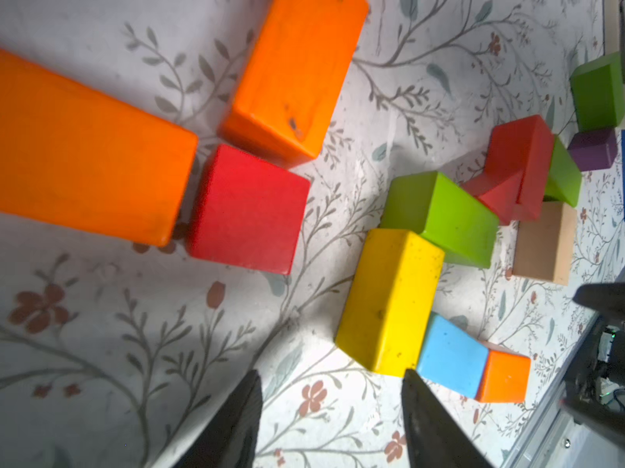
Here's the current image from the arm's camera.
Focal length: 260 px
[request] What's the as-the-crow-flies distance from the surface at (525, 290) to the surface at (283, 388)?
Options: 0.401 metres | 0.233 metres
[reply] 0.233 metres
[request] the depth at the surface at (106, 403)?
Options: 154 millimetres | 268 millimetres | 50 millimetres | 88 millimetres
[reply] 88 millimetres
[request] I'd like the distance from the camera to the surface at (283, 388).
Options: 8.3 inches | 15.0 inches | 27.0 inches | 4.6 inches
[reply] 4.6 inches
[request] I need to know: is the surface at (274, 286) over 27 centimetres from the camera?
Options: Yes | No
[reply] No
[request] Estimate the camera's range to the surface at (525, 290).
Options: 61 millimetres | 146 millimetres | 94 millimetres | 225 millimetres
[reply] 225 millimetres
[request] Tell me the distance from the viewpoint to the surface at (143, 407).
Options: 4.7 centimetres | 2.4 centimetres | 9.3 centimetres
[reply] 9.3 centimetres
